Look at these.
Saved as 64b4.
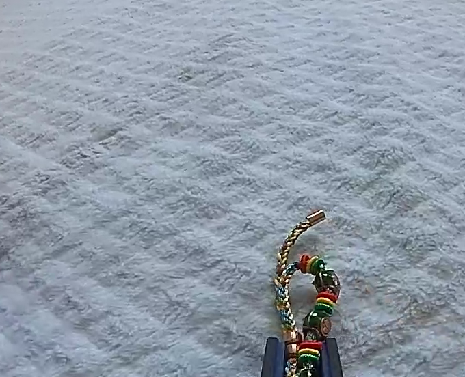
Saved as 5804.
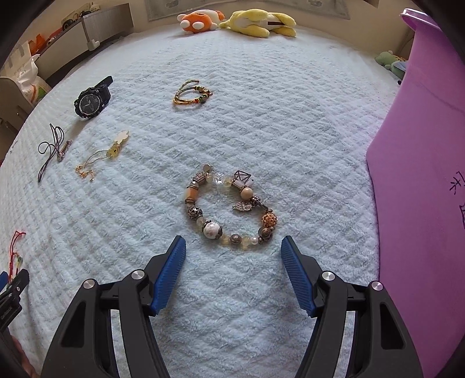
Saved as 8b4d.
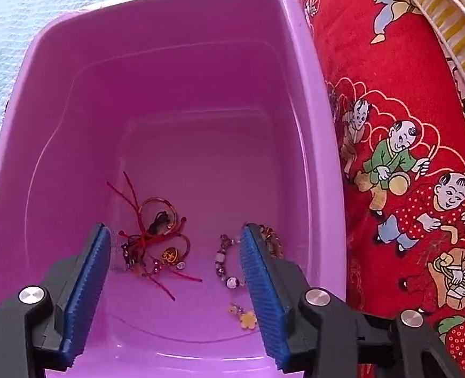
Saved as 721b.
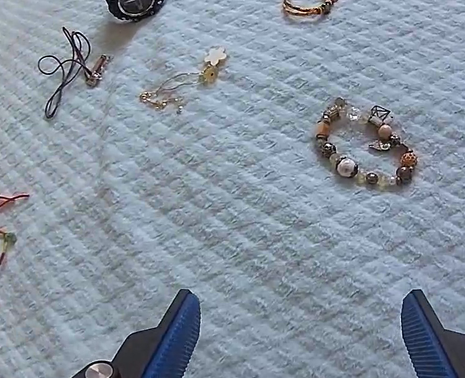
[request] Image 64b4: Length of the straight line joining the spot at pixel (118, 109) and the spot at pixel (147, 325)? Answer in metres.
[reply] 0.122m
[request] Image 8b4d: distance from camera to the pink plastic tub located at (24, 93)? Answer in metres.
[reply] 0.236m
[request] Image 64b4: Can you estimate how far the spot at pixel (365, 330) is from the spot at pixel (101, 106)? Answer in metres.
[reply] 0.171m
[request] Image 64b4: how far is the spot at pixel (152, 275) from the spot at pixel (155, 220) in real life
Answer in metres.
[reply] 0.024m
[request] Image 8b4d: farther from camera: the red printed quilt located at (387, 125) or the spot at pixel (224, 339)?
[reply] the spot at pixel (224, 339)
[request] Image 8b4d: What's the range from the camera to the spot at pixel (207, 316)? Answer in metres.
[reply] 0.344m
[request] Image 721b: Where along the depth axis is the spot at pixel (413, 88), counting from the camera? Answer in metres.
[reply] 0.250m
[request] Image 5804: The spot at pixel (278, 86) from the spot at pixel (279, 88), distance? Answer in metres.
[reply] 0.003m
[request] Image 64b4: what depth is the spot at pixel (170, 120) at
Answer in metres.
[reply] 0.197m
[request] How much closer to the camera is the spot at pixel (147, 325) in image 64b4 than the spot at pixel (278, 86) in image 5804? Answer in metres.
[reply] 0.089m
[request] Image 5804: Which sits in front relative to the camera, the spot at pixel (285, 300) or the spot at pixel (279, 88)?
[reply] the spot at pixel (285, 300)
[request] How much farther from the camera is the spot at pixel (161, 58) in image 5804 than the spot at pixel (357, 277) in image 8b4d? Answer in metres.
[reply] 0.080m
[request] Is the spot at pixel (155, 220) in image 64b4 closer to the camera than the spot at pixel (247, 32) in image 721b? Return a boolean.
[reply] true
